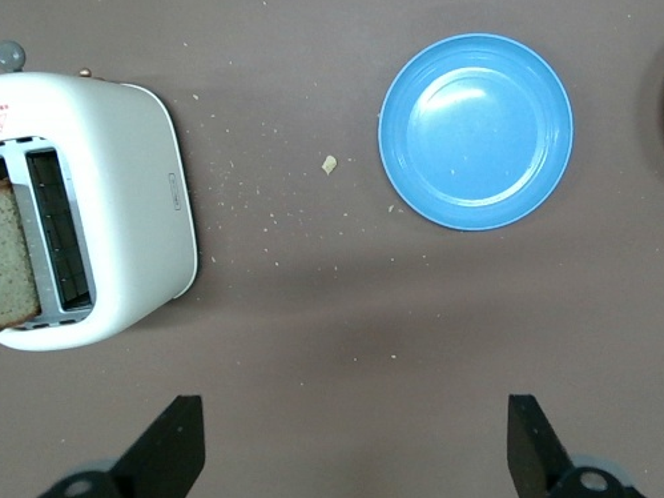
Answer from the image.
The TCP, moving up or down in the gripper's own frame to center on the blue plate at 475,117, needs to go 12.6 centimeters up.
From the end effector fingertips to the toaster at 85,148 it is 33.9 centimeters.
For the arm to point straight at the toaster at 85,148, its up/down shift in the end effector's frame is 9.0 centimeters up.
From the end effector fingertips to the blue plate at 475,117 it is 41.9 centimeters.
